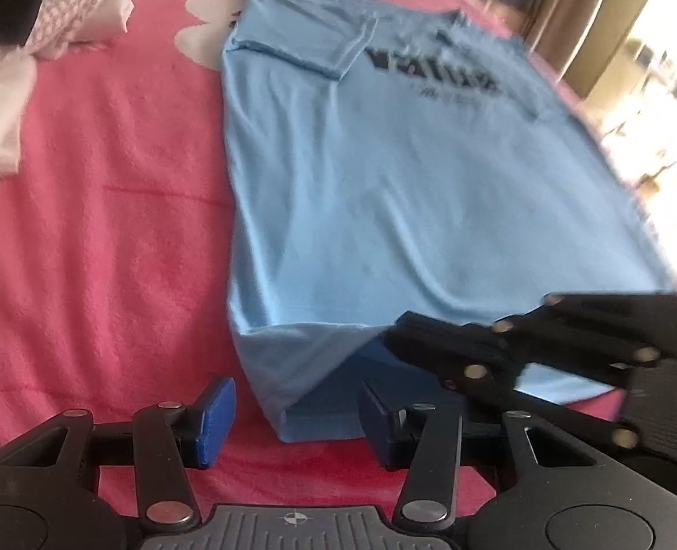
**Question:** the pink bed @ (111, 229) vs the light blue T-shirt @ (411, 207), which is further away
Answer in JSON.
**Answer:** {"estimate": "light blue T-shirt"}

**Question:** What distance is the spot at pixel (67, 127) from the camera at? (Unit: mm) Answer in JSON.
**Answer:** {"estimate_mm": 252}

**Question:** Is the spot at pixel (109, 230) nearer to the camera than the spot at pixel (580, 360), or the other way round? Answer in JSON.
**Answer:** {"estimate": "spot at pixel (580, 360)"}

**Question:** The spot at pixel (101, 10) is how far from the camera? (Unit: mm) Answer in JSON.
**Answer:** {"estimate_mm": 297}

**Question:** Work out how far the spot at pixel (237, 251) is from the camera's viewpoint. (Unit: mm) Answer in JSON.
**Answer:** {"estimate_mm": 239}

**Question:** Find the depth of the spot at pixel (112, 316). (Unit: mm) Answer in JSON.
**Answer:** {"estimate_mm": 200}

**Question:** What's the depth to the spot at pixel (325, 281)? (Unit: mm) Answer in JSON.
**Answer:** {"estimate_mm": 251}

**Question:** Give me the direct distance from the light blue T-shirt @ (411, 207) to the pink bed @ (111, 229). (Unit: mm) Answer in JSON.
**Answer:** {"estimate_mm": 205}

